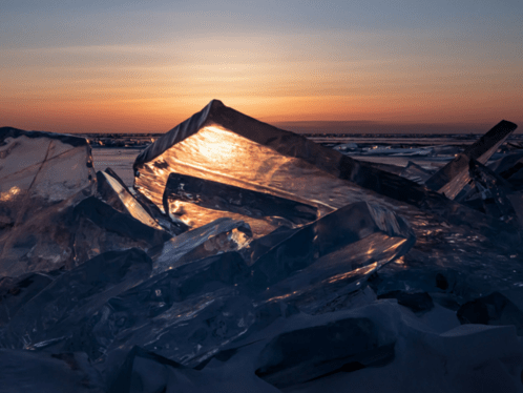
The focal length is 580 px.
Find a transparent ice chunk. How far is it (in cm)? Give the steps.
Position in the image: (329, 256)
Endpoints: (247, 286), (406, 223)
Apparent size = sqrt((406 - 247)^2 + (286 - 223)^2) = 171 px
Physical size ≈ 43.7 cm
Depth = focal length * physical size / apparent size = 580 * 43.7 / 171 = 148.2 cm
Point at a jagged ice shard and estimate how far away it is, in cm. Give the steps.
Position in the image: (463, 160)
Endpoints: (436, 190), (513, 123)
Apparent size = sqrt((513 - 436)^2 + (190 - 123)^2) = 102 px
Physical size ≈ 45.2 cm
Depth = focal length * physical size / apparent size = 580 * 45.2 / 102 = 257.0 cm
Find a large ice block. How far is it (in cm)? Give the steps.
Position in the image: (294, 172)
Endpoints: (155, 141), (518, 235)
Apparent size = sqrt((518 - 155)^2 + (235 - 141)^2) = 375 px
Physical size ≈ 127.8 cm
Depth = focal length * physical size / apparent size = 580 * 127.8 / 375 = 197.7 cm
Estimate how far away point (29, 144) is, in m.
1.914
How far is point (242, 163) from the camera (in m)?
2.045
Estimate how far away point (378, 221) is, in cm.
144.7
